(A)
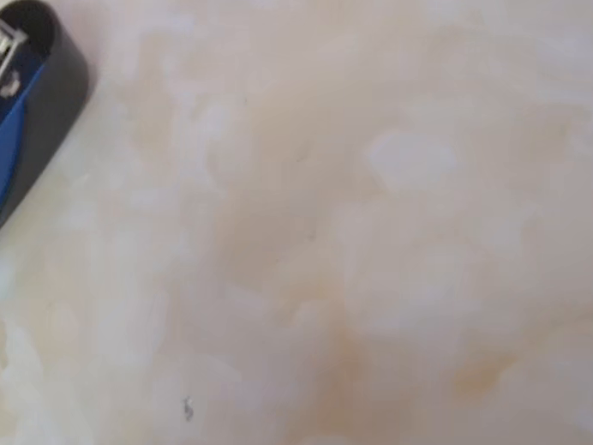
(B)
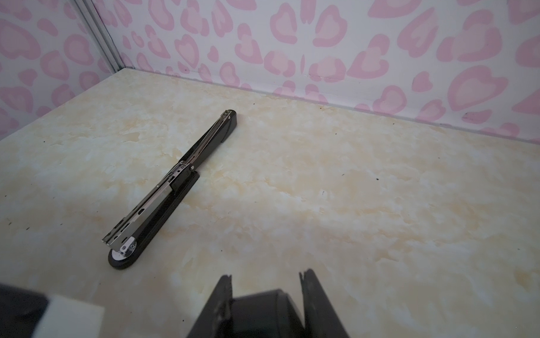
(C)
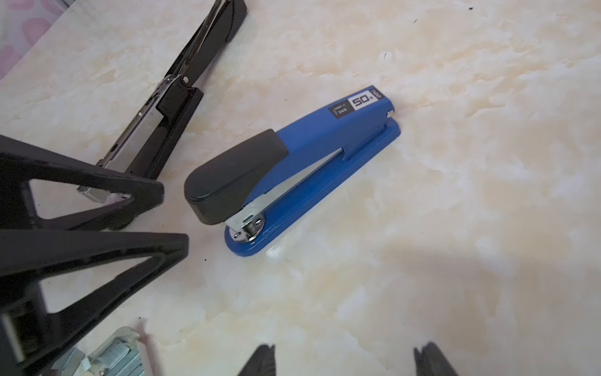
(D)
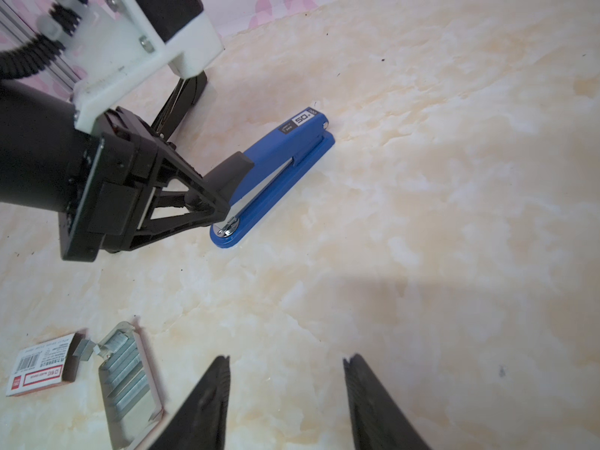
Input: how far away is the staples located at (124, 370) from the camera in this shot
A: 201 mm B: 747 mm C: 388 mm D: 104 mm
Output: A
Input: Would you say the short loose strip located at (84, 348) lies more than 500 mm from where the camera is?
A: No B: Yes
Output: A
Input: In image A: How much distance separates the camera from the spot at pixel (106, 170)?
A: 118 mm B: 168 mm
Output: B
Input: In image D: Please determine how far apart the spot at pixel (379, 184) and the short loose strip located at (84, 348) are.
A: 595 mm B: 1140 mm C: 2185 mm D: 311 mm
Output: D
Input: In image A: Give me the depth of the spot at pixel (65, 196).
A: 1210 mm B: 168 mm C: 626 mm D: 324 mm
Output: B
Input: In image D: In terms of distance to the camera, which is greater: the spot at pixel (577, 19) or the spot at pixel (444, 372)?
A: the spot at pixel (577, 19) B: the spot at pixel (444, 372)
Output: A
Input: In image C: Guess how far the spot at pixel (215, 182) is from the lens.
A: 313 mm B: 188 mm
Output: B
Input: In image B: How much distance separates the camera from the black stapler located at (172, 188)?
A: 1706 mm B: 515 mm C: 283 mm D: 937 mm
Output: C
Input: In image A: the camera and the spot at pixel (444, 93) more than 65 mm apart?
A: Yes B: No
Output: A
